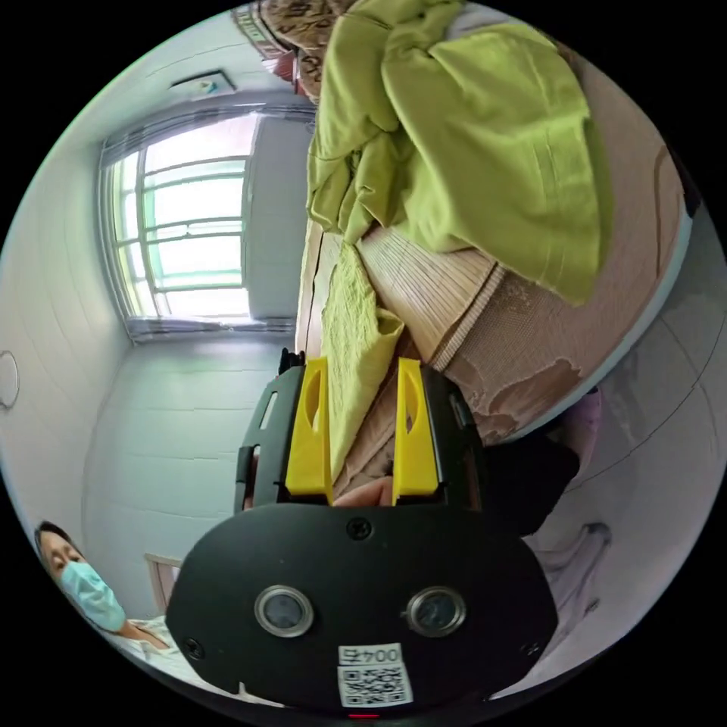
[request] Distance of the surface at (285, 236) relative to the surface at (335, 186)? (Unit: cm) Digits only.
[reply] 275.2
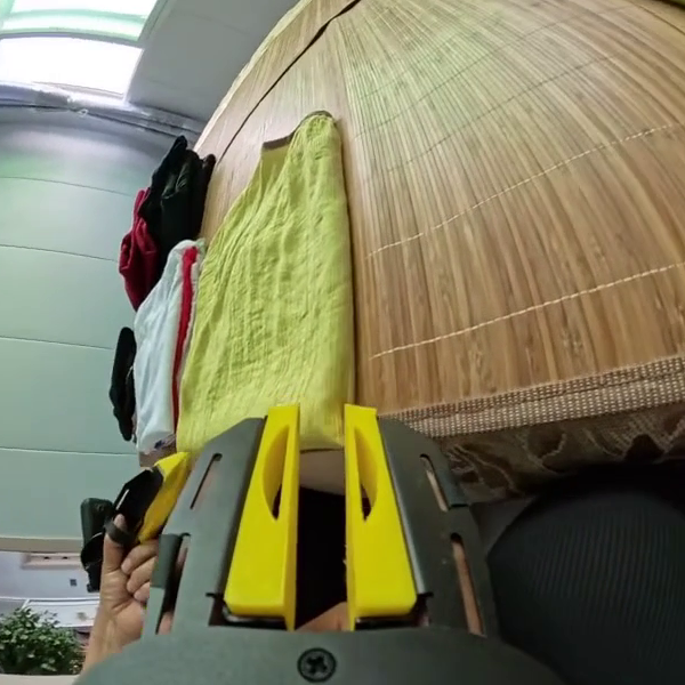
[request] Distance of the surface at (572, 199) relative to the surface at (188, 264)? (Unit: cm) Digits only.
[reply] 75.9
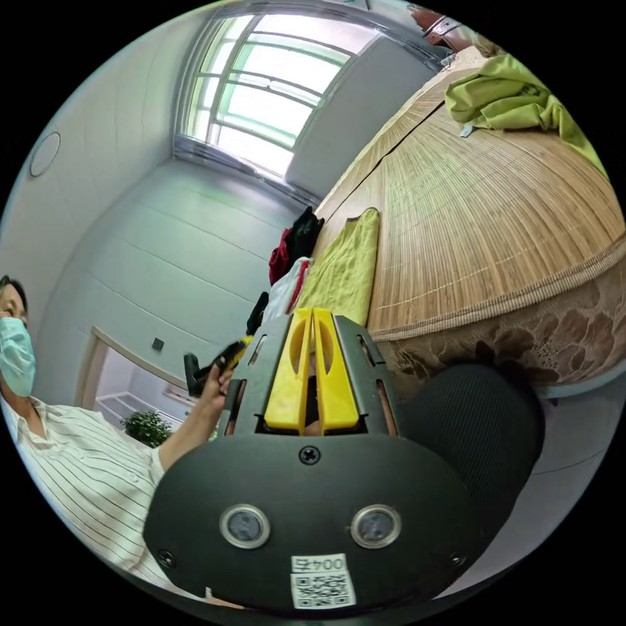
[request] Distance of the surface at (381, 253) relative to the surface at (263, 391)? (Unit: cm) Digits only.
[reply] 38.8
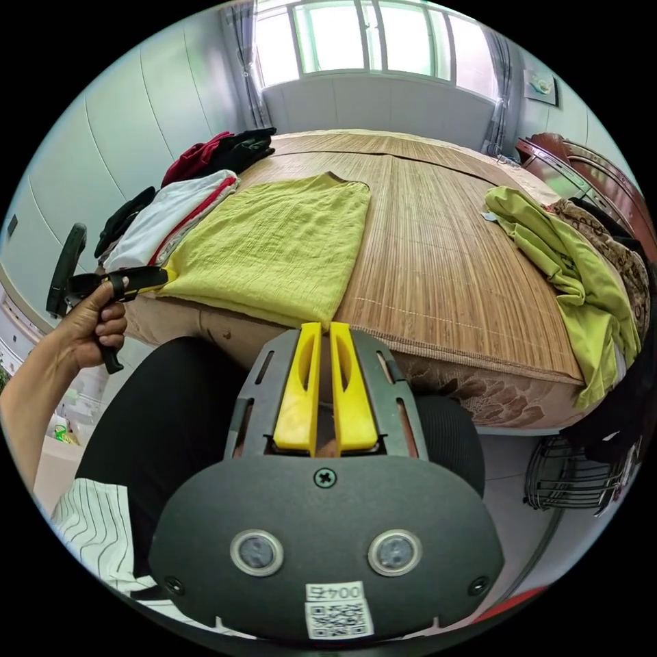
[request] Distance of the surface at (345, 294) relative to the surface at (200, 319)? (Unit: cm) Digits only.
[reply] 26.5
